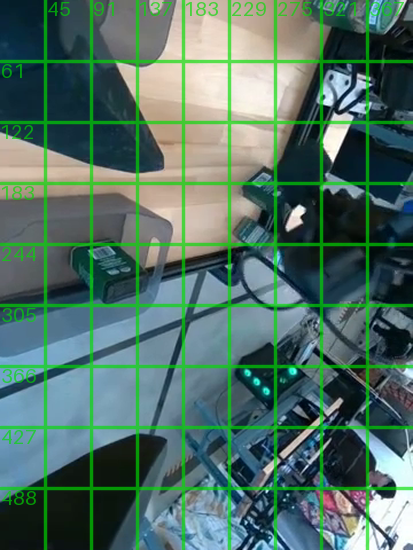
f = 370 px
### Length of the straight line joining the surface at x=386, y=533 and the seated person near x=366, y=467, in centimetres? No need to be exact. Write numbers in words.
eighty centimetres

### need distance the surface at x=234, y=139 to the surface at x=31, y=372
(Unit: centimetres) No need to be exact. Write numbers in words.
one hundred sixty-two centimetres

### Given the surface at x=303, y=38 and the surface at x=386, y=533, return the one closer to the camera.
the surface at x=303, y=38

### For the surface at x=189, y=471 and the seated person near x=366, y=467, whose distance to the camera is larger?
the surface at x=189, y=471

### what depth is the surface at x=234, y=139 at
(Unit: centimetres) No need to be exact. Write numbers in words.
fifty-three centimetres

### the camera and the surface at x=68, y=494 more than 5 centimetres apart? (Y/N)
Y

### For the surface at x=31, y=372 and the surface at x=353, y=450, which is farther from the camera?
the surface at x=353, y=450

